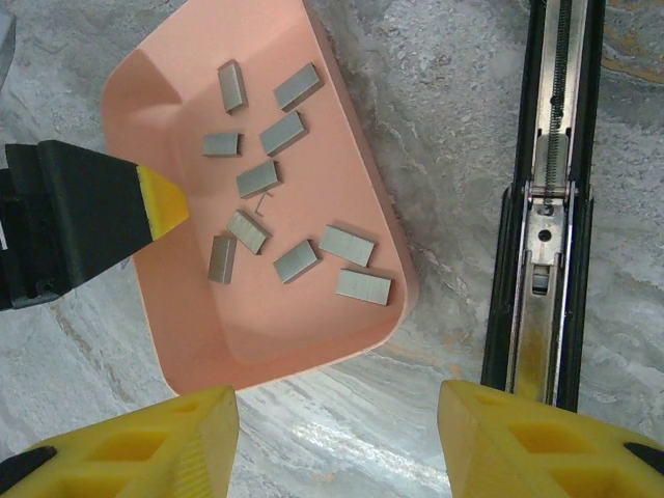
Nearer to camera: the tray near (260, 343), or the black stapler near (545, 208)?
A: the black stapler
B: the tray
Answer:
A
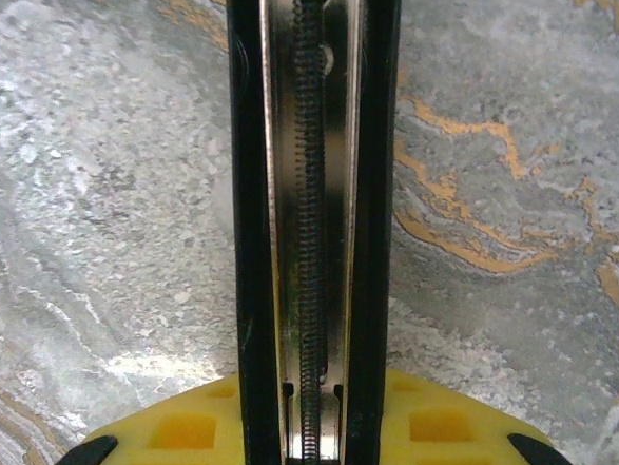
Nearer to camera: the stapler near (310, 139), or point (64, 323)?
A: the stapler near (310, 139)
B: point (64, 323)
Answer:
A
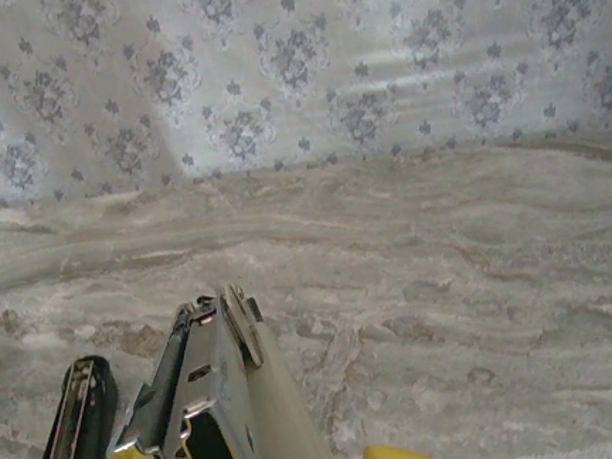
Nearer to camera: the tabletop near (485, 299), or the metal stapler near (216, 412)?
A: the tabletop
B: the metal stapler
Answer:
B
